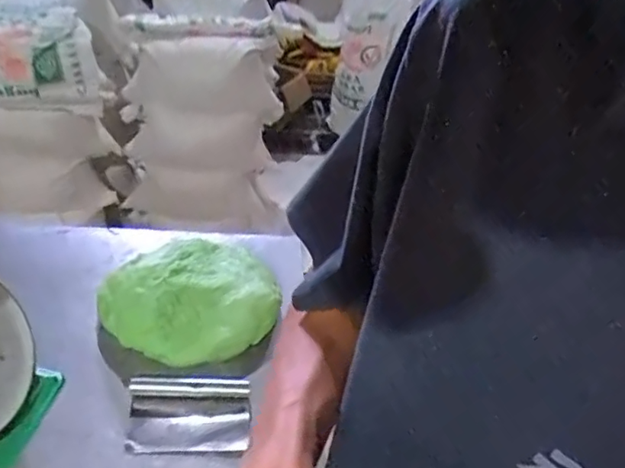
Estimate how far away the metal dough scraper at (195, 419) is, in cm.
70.7
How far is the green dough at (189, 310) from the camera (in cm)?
81.9
